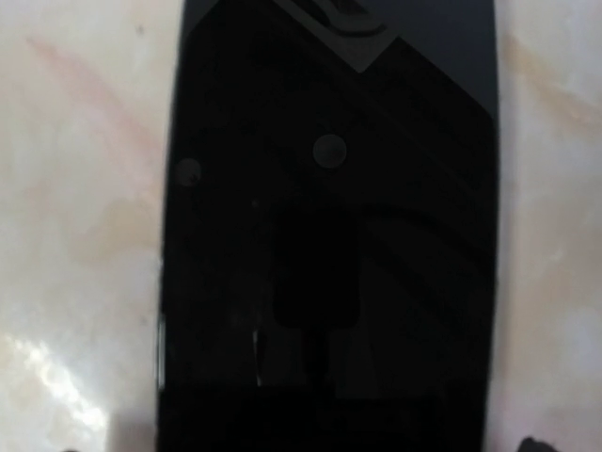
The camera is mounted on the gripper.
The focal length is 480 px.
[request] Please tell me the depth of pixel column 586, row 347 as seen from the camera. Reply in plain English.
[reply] The camera sees pixel column 586, row 347 at a depth of 101 mm.
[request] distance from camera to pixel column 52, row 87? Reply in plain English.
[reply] Pixel column 52, row 87 has a depth from the camera of 108 mm.
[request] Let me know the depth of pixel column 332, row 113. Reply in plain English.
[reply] Pixel column 332, row 113 appears at a camera distance of 101 mm.
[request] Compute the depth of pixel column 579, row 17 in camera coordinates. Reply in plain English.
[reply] Pixel column 579, row 17 is at a depth of 107 mm.
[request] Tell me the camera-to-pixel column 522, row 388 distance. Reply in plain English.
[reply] Pixel column 522, row 388 is at a depth of 101 mm.
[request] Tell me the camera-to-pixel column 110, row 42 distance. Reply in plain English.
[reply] The distance between the lens and pixel column 110, row 42 is 108 mm.
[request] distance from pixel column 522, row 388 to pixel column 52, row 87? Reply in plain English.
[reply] A string stretched from pixel column 522, row 388 to pixel column 52, row 87 would measure 133 mm.
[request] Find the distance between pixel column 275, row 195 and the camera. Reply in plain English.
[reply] Pixel column 275, row 195 appears at a camera distance of 101 mm.
